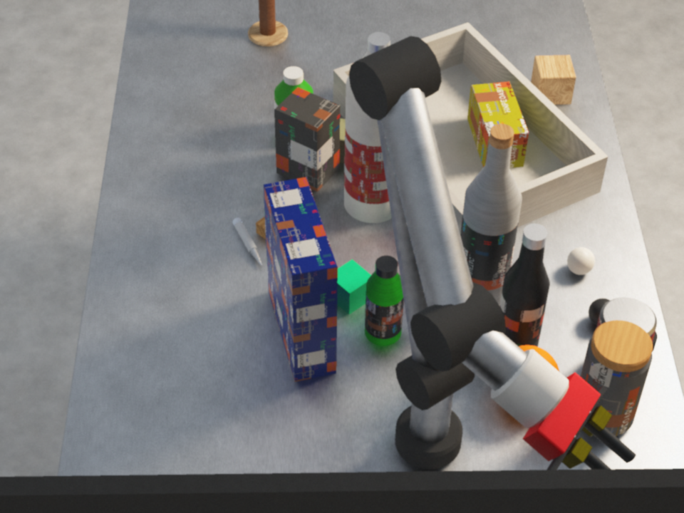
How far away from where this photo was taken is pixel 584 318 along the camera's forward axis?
181.0cm

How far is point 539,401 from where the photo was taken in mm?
1265

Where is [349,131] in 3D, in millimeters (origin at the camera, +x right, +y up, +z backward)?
(11, 178, -1830)

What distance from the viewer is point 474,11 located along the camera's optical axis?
230.2cm

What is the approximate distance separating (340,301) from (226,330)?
0.17 meters

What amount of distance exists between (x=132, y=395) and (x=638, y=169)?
6.168 feet

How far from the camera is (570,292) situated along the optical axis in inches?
72.60

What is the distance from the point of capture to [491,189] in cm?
167.1

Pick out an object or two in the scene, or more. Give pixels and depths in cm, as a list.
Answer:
- marker (246, 239): 189.2 cm
- block (554, 78): 208.5 cm

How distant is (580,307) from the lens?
1825mm

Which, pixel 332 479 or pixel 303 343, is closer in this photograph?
pixel 332 479

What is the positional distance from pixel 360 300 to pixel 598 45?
6.575 feet

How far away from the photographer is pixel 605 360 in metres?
1.57

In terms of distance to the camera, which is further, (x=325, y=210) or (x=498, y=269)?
(x=325, y=210)

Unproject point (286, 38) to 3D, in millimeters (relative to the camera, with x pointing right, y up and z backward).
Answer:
(-97, 381, -2237)

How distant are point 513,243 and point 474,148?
33.8 centimetres

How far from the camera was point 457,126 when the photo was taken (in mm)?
2083

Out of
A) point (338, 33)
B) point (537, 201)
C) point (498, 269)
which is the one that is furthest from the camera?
point (338, 33)
